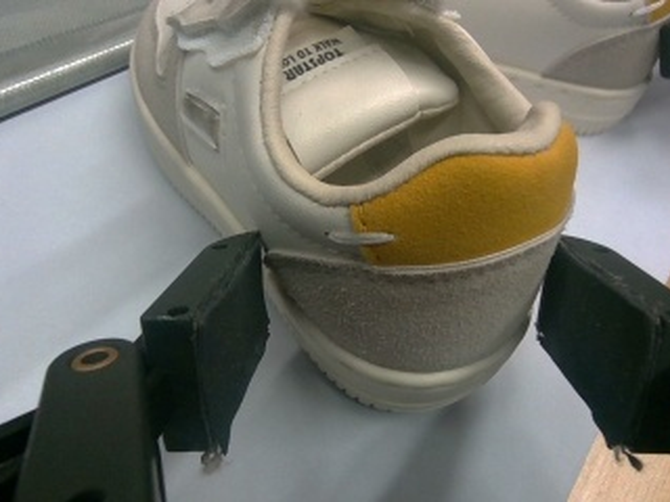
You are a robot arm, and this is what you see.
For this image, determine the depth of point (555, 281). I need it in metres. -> 0.086 m
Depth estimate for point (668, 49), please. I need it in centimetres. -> 15.5 cm
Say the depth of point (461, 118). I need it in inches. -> 4.1 in
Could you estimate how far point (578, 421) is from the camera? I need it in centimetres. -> 11.3 cm
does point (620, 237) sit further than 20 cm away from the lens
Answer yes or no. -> no
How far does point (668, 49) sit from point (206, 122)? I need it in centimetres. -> 16.4 cm
